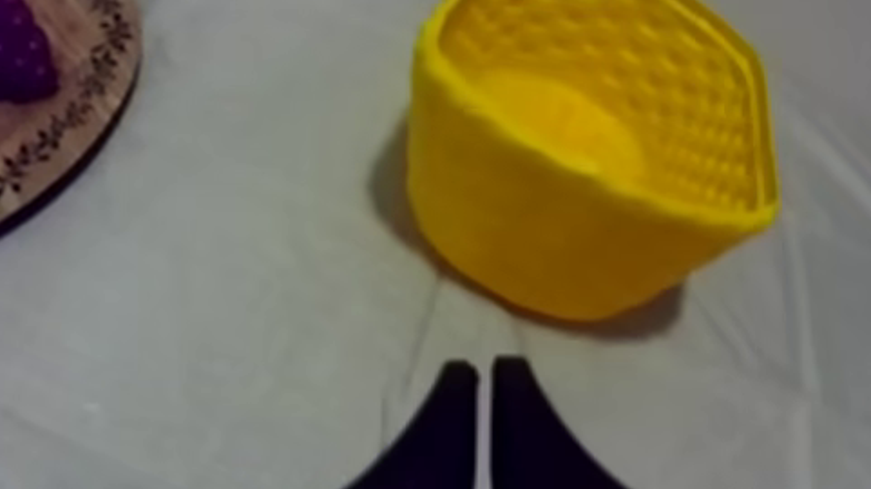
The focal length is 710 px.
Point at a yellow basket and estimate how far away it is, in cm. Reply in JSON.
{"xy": [518, 221], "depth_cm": 29.6}
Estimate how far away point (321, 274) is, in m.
0.32
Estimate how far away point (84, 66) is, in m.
0.33
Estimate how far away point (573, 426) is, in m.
0.32
